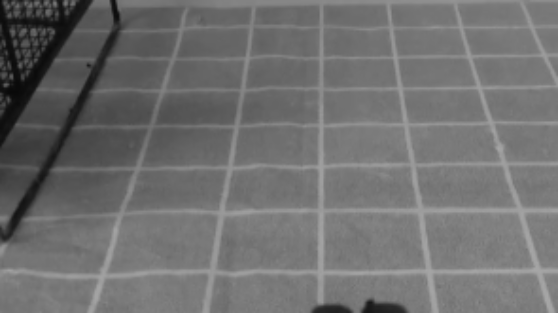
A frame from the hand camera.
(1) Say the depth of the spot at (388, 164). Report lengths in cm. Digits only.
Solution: 41.9
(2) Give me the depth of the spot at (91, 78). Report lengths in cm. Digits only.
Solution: 50.3
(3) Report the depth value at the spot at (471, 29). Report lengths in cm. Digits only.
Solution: 54.1
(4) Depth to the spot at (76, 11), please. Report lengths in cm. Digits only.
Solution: 48.5
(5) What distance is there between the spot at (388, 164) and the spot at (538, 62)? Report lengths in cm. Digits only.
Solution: 14.9
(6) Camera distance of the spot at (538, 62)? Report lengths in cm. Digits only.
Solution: 50.0
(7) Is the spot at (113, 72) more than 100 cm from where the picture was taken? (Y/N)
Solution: N.
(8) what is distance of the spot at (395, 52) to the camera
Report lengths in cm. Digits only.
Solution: 51.9
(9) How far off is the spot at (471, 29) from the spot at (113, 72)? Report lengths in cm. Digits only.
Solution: 23.9
